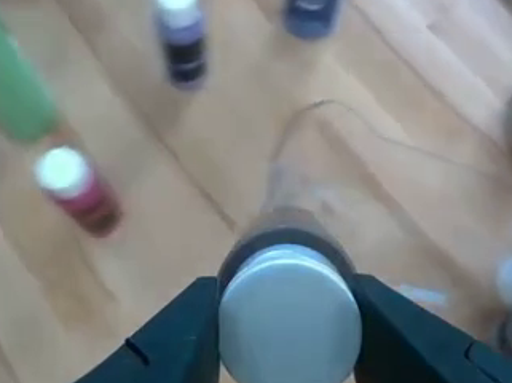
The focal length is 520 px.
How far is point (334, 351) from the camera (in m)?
0.092
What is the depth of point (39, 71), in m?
0.437
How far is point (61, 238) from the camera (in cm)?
39.7
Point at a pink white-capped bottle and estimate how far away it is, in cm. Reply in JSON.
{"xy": [72, 181], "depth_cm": 31.4}
